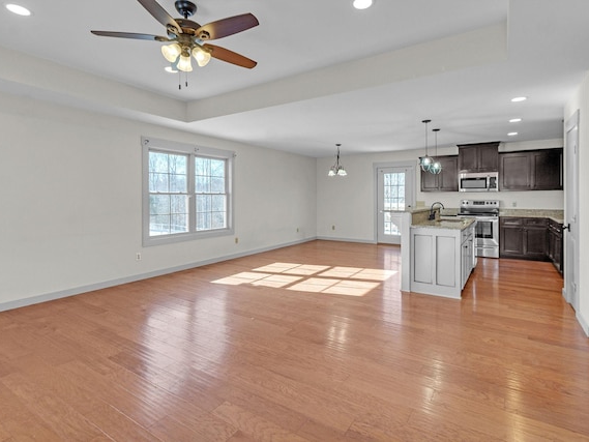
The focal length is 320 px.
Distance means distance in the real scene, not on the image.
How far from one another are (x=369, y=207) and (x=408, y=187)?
119 centimetres

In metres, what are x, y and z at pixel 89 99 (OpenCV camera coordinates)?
(-2.53, -1.50, 4.06)

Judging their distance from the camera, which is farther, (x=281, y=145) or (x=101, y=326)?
(x=281, y=145)

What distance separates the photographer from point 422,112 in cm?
460

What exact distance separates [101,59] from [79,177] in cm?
171

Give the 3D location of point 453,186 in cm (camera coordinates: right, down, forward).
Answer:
(370, -79, 746)

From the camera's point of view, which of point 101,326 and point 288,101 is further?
point 288,101

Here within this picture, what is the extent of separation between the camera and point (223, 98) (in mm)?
4793

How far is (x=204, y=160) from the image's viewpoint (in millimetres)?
6459

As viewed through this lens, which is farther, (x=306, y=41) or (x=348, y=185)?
(x=348, y=185)

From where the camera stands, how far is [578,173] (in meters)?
3.37

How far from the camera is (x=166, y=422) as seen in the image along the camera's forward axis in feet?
6.18

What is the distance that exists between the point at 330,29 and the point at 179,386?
3.16m

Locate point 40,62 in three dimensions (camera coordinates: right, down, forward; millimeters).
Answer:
(-2784, -1741, 3621)

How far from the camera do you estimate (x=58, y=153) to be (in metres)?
4.31

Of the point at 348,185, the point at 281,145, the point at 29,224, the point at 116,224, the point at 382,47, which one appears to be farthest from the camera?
the point at 348,185

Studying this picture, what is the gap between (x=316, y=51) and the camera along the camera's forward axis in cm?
338

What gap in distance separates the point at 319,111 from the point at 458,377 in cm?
356

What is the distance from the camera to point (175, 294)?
4460 mm

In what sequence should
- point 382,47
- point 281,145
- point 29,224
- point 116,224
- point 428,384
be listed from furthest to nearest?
point 281,145
point 116,224
point 29,224
point 382,47
point 428,384

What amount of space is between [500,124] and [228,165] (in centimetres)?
510

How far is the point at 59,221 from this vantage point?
14.2ft

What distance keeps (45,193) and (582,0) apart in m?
5.54
